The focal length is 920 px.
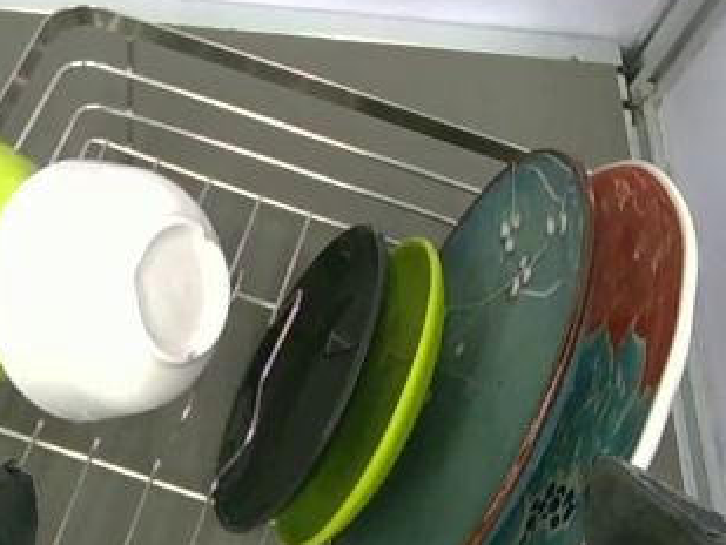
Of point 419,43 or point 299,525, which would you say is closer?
point 299,525

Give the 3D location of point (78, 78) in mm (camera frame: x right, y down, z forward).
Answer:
(-171, -116, 556)

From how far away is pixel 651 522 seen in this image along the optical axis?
0.392 feet

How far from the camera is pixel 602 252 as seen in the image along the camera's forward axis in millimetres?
360

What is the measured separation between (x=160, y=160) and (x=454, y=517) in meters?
0.292

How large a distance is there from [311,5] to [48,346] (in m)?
0.358

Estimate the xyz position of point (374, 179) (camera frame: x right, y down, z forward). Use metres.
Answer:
(0.007, -0.055, 0.560)

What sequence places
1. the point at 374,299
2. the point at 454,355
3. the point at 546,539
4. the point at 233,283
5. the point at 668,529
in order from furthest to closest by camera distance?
1. the point at 233,283
2. the point at 454,355
3. the point at 374,299
4. the point at 546,539
5. the point at 668,529

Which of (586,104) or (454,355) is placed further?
(586,104)

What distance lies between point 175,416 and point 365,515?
12.8 cm

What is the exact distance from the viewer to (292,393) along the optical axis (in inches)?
15.58

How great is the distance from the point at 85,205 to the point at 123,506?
0.172 metres

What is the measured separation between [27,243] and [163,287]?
0.173 ft

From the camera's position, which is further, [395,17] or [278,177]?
[395,17]

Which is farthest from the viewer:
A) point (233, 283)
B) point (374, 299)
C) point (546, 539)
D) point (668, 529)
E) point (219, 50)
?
point (219, 50)

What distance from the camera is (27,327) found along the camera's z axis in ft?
1.096

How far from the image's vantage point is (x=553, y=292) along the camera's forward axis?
351mm

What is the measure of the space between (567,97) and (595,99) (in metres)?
0.020

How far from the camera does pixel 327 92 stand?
581 mm

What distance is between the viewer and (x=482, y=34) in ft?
2.077

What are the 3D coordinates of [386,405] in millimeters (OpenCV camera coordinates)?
(9, 51, 348)

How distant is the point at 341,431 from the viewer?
365 mm

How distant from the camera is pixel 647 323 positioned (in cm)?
31.3
